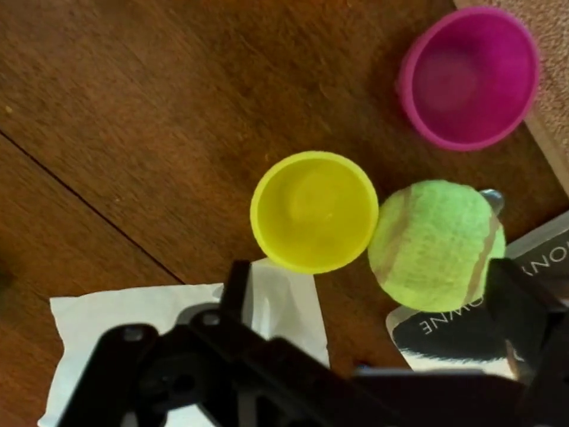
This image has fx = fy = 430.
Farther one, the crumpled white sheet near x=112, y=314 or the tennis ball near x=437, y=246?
The crumpled white sheet
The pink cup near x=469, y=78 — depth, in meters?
0.215m
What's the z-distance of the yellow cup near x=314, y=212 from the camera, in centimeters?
23.2cm
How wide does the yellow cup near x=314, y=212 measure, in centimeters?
5.9cm
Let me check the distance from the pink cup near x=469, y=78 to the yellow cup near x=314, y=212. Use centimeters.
10.2cm
